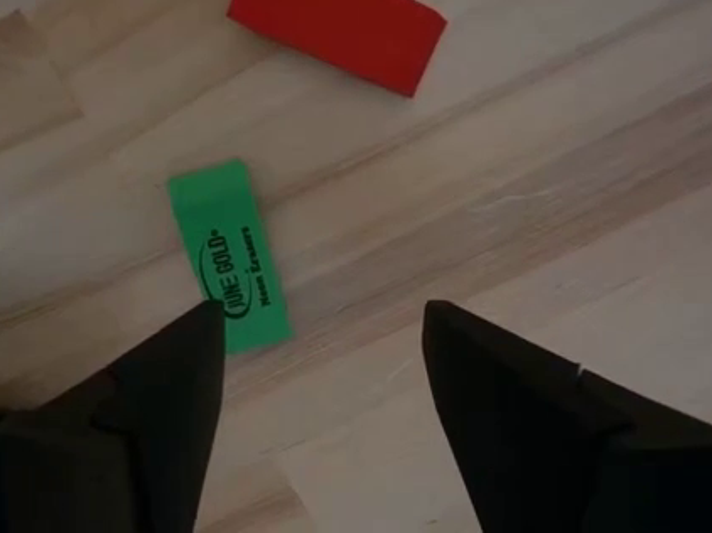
the green eraser at <228, 253> grip opening: 2.0 centimetres
the green eraser at <228, 253> ↔ the red eraser at <336, 10> distance: 6.4 centimetres
the green eraser at <228, 253> longest dimension: 5.0 centimetres
the green eraser at <228, 253> camera depth: 14.0 centimetres
